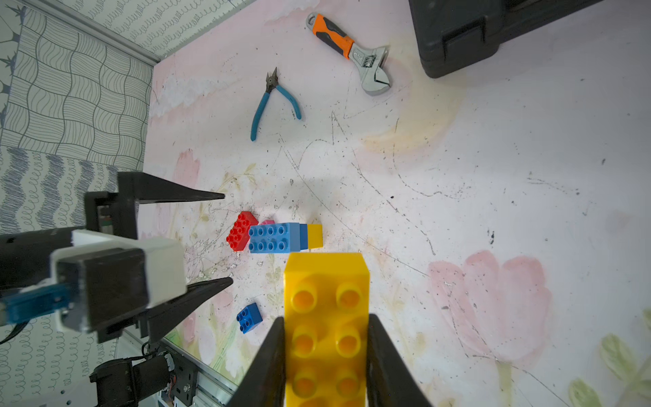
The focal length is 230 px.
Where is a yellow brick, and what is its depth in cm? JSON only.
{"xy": [326, 278], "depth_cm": 8.3}
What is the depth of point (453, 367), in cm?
24.2
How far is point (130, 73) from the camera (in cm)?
68.9
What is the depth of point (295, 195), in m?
0.374
